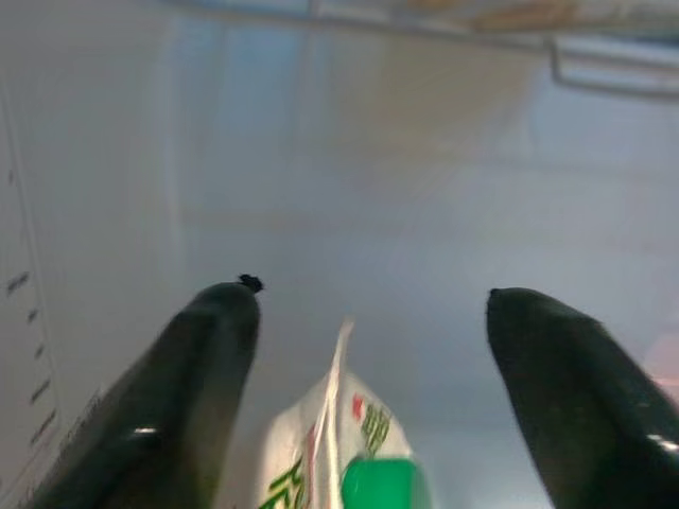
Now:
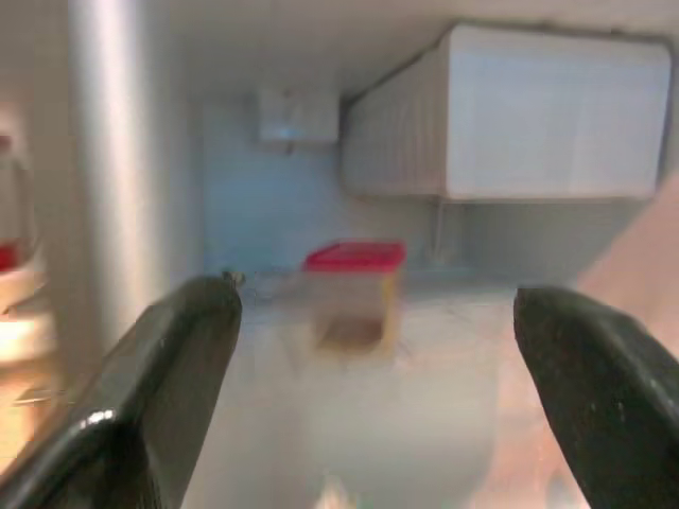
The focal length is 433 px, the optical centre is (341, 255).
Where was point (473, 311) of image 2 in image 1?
out of view
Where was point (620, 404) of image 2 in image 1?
on the gripper
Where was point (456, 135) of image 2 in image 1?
out of view
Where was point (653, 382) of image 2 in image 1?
on the gripper
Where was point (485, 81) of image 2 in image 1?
out of view
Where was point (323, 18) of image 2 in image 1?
out of view
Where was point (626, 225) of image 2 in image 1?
out of view
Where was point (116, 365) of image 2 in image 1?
on the gripper
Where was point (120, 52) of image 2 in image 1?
out of view
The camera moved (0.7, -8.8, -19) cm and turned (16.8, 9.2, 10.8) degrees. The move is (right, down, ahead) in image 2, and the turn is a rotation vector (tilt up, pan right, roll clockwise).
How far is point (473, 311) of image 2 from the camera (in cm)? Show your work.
Same point in image 1: out of view, so can't triangulate
Estimated depth ≈ 39.0 cm
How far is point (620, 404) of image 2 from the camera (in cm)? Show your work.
Same point in image 1: it moves with the camera, so can't triangulate
Estimated depth ≈ 6.6 cm
